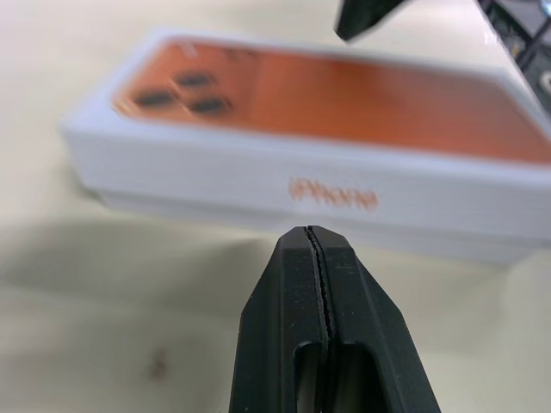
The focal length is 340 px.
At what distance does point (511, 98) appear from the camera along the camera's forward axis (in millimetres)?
148

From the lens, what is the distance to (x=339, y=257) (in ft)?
0.24

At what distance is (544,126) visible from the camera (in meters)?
0.13

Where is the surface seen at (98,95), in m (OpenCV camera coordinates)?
(-0.066, -0.042, 0.124)

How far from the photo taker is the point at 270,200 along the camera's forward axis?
0.12 metres

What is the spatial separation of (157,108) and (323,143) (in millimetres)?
60

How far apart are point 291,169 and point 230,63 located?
0.07 metres

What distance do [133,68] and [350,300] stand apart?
128 mm

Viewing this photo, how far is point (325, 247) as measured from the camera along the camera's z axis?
0.248ft

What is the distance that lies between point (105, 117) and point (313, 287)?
9.6 centimetres

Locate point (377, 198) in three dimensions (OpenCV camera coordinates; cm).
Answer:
(3.4, -0.3, 11.4)

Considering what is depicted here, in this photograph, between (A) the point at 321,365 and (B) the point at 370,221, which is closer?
(A) the point at 321,365

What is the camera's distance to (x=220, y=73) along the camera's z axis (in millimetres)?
138

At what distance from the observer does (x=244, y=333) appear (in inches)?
2.43

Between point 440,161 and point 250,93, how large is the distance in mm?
72

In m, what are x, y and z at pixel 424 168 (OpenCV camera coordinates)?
(0.046, -0.012, 0.105)

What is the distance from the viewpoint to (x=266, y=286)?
7.1 cm

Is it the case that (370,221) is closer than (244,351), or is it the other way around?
(244,351)

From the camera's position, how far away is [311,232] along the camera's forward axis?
0.09m

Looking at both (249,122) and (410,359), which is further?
(249,122)
